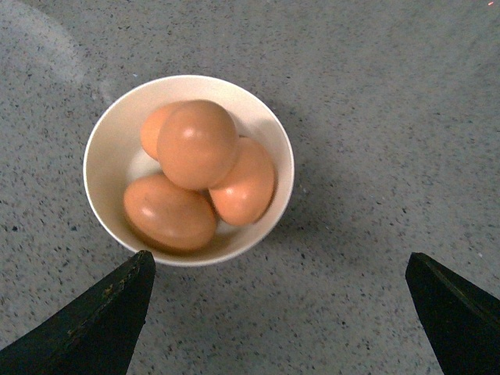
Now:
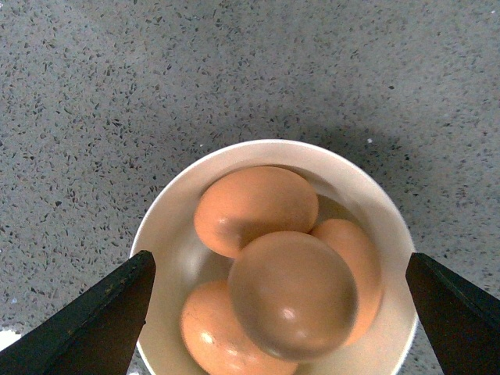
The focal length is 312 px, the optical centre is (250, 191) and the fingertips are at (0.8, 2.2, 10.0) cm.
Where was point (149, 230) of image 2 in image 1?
[101, 135]
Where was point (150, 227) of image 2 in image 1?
[102, 133]
